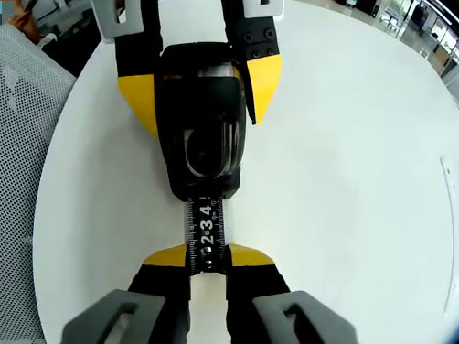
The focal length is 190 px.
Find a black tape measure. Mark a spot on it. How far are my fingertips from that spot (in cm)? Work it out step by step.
Where the fingertips would meet: pixel (215, 244), depth ≈ 12.5 cm
Black tape measure: pixel (206, 241), depth ≈ 10.7 cm
Ahead = object depth - fingertip depth = 10.7 - 12.5 = -1.8 cm
Right of the fingertips ≈ -0.6 cm
Down from the fingertips ≈ -1.2 cm
Distance = √(ahead² + right² + down²) = √((-1.8)² + (-0.6)² + (-1.2)²) = 2.2 cm
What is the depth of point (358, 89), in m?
0.191
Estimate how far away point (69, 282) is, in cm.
10.8
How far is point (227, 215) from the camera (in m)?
0.135
